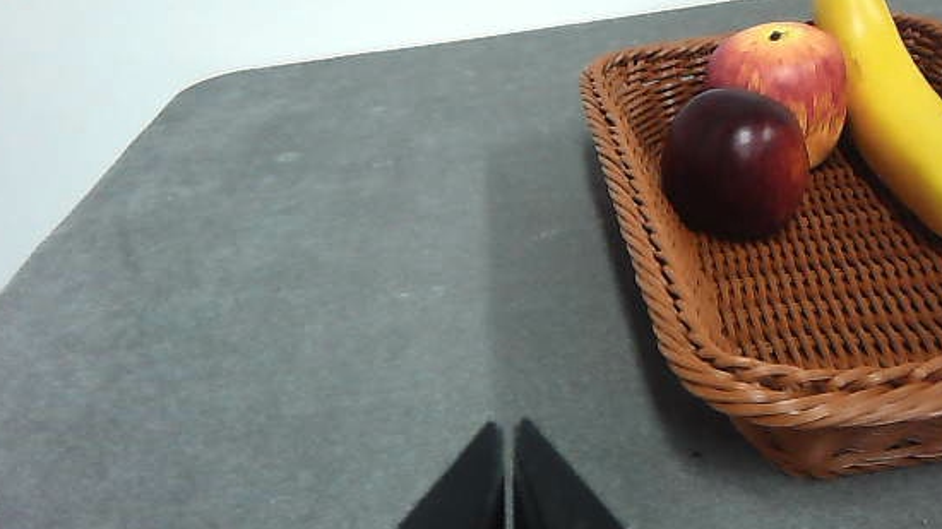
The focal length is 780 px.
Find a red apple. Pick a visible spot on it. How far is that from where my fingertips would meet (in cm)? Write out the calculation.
Where the fingertips would meet: at (515, 444), depth ~ 12.3 cm
Red apple: at (788, 60), depth ~ 36.8 cm
Ahead = object depth - fingertip depth = 36.8 - 12.3 = 24.5 cm
Right of the fingertips ~ 13.0 cm
Down from the fingertips ~ -12.3 cm
Distance = sqrt(ahead**2 + right**2 + down**2) = sqrt(24.5**2 + 13.0**2 + (-12.3)**2) = 30.3 cm
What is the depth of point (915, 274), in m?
0.321
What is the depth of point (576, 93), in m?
0.572
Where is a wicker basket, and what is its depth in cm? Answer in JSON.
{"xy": [860, 343], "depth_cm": 29.3}
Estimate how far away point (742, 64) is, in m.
0.376
